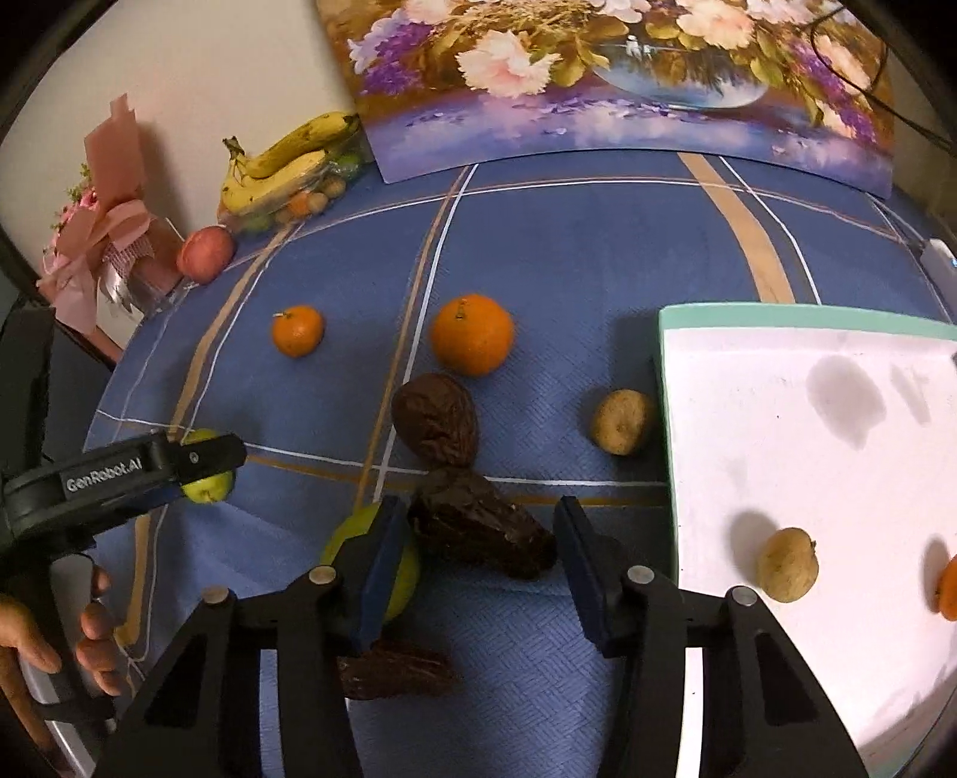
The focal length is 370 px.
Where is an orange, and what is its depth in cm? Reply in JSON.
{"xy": [473, 333], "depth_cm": 15.6}
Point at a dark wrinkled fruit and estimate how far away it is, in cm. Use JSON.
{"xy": [460, 517], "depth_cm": 11.5}
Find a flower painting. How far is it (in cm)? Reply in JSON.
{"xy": [450, 96], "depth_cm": 24.0}
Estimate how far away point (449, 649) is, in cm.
12.1
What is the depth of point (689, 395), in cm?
13.8
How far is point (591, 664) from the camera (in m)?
0.10
